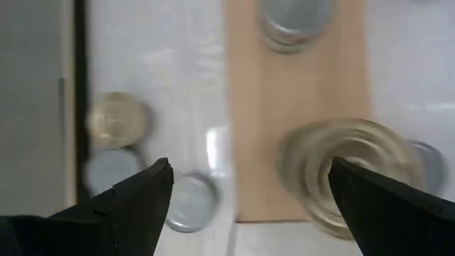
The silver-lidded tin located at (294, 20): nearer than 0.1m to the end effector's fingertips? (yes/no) No.
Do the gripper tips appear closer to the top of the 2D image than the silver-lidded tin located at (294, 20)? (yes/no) No.
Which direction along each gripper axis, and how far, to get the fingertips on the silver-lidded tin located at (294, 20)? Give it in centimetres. Move 6.6cm to the right, 8.6cm up and 20.3cm forward.
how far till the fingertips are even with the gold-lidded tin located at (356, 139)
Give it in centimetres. About 5.2cm.
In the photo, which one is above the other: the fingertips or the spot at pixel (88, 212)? In the photo, the fingertips are above the spot at pixel (88, 212).
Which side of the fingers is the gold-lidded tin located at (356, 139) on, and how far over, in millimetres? Estimate: 78mm to the right.
